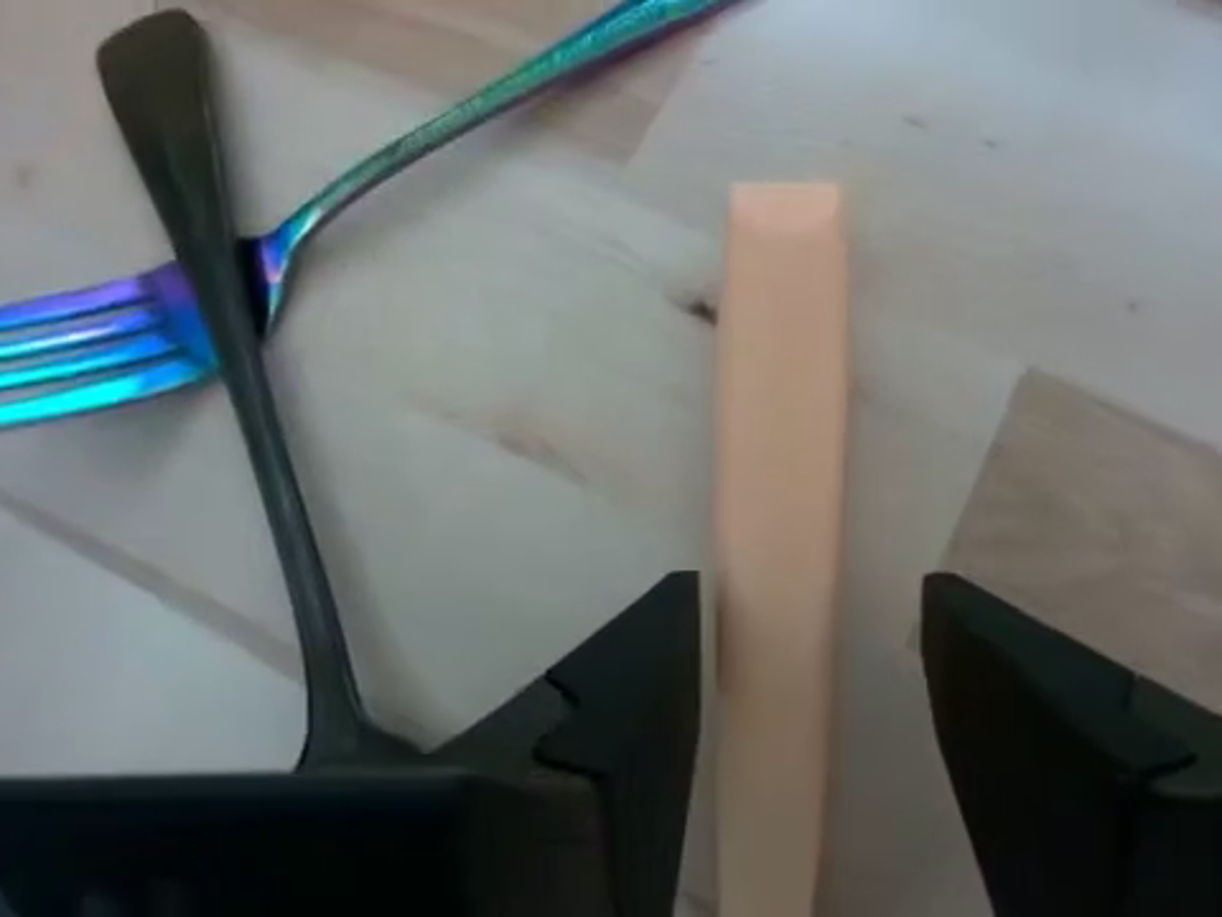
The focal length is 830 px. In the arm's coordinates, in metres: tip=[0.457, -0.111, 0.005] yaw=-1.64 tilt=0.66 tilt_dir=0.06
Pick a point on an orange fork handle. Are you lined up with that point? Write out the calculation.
Orange fork handle: at (780, 436)
Where the gripper would land, going straight down: (812, 613)
Error right in the image ≈ -0.004 m
Error up in the image ≈ 0.025 m
Image right, in the arm's axes = (cos(yaw), sin(yaw)) = (cos(-1.64), sin(-1.64)) = (-0.069, -0.998)
Image up, in the arm's axes = (-sin(yaw), cos(yaw)) = (0.998, -0.069)
Move = error right * image right + error up * image up = -0.004 * (-0.069, -0.998) + 0.025 * (0.998, -0.069) = (0.025, 0.002) m
New position = tip + move = (0.457, -0.111) + (0.025, 0.002) = (0.482, -0.109) m
Length of the move = sqrt(0.025^2 + 0.002^2) = 0.025 m
Lined up (within 0.02 m)? 0.025 >= 0.02, so no
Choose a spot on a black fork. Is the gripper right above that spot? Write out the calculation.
Black fork: at (248, 436)
Where the gripper would land, going straight down: (812, 613)
Error right in the image ≈ -0.086 m
Error up in the image ≈ 0.028 m
Image right, in the arm's axes = (cos(yaw), sin(yaw)) = (cos(-1.64), sin(-1.64)) = (-0.069, -0.998)
Image up, in the arm's axes = (-sin(yaw), cos(yaw)) = (0.998, -0.069)
Move = error right * image right + error up * image up = -0.086 * (-0.069, -0.998) + 0.028 * (0.998, -0.069) = (0.034, 0.084) m
New position = tip + move = (0.457, -0.111) + (0.034, 0.084) = (0.491, -0.027) m
Length of the move = sqrt(0.034^2 + 0.084^2) = 0.091 m
Lined up (within 0.02 m)? 0.091 >= 0.02, so no
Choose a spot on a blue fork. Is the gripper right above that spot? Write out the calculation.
Blue fork: at (67, 345)
Where the gripper would land, going straight down: (812, 613)
Error right in the image ≈ -0.119 m
Error up in the image ≈ 0.044 m
Image right, in the arm's axes = (cos(yaw), sin(yaw)) = (cos(-1.64), sin(-1.64)) = (-0.069, -0.998)
Image up, in the arm's axes = (-sin(yaw), cos(yaw)) = (0.998, -0.069)
Move = error right * image right + error up * image up = -0.119 * (-0.069, -0.998) + 0.044 * (0.998, -0.069) = (0.052, 0.116) m
New position = tip + move = (0.457, -0.111) + (0.052, 0.116) = (0.509, 0.005) m
Length of the move = sqrt(0.052^2 + 0.116^2) = 0.127 m
Lined up (within 0.02 m)? 0.127 >= 0.02, so no
